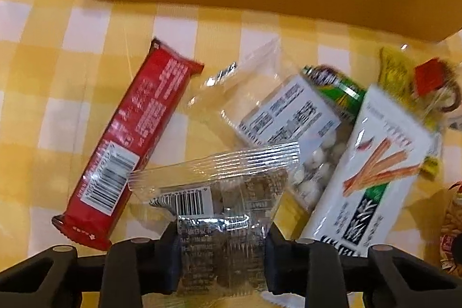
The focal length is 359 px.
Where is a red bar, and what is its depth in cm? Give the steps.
Pixel: (128, 143)
Endpoints: (102, 134), (148, 159)
Apparent span = sqrt((148 - 102)**2 + (159 - 134)**2) = 52 px
Physical span ~ 2.8 cm
Distance from the camera = focal length * physical span / apparent span = 359 * 2.8 / 52 = 19.3 cm
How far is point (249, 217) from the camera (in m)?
0.13
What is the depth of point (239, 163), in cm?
14.0
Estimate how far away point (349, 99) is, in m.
0.21
